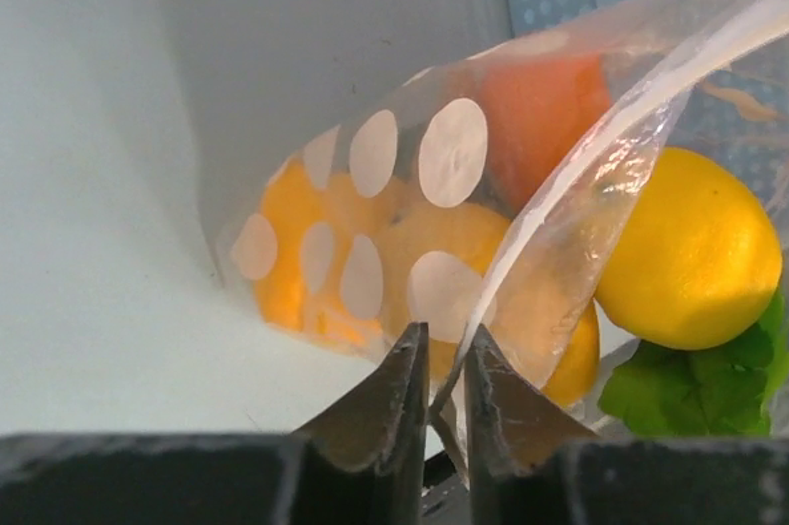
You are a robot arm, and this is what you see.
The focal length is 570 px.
**Would lining up on the yellow lemon located at [695, 265] mean heading right?**
yes

**How far forward of the tool tip is the yellow lemon located at [695, 265], along the tool axis in centimetres? A rough figure will do.**
about 2 cm

